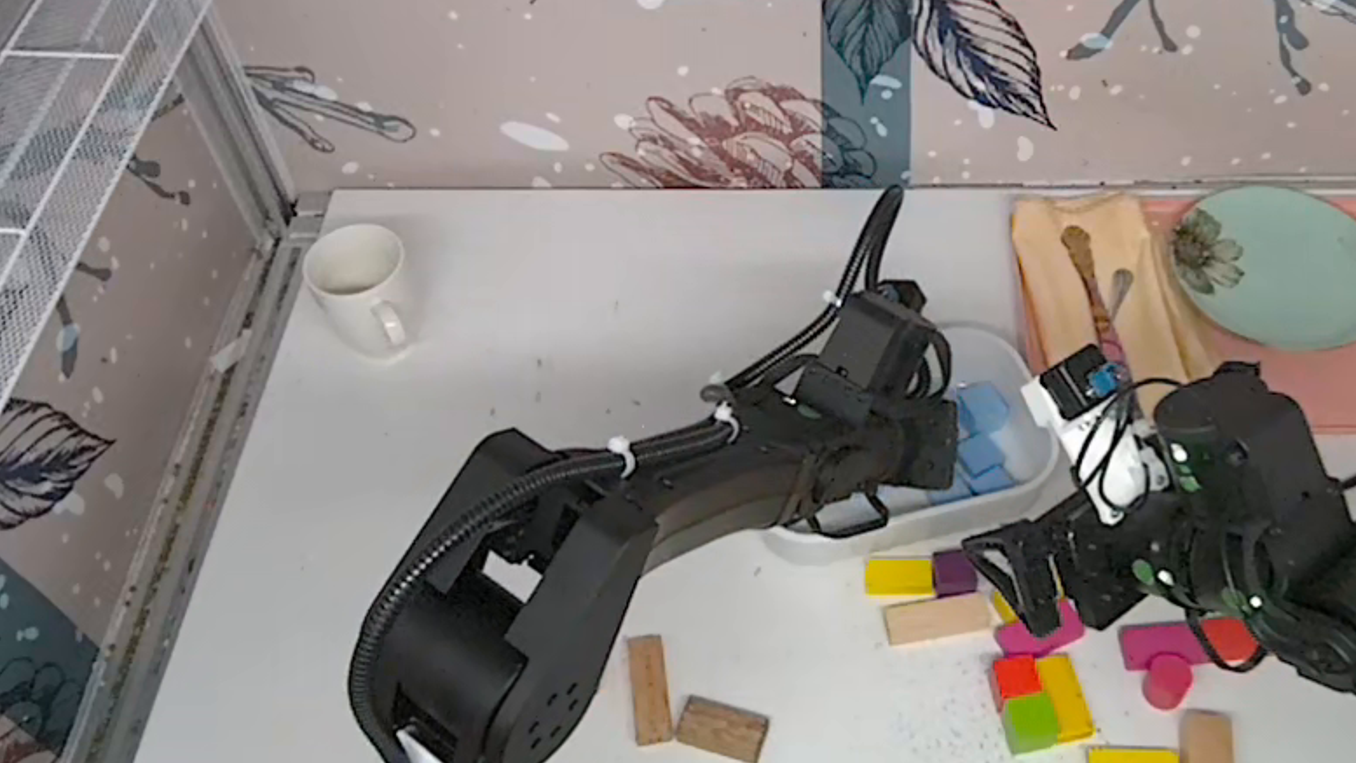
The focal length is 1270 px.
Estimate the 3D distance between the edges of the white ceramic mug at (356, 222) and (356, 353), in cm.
11.0
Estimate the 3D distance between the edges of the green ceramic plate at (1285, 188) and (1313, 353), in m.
0.179
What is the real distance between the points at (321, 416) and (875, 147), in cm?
56.1
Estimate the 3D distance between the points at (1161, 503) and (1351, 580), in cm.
13.0
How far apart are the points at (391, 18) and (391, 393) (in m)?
0.330
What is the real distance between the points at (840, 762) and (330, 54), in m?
0.757
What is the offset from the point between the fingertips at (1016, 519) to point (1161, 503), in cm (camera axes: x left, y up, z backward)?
-6.2, 2.7, 10.5
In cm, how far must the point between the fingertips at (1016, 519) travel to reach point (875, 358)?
13.6
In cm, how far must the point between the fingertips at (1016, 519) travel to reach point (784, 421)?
17.0
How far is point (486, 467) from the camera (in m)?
0.570
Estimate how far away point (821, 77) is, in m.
1.176
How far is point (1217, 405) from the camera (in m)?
0.618
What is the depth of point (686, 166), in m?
1.245
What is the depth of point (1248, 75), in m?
1.179
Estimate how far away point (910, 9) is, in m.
1.126
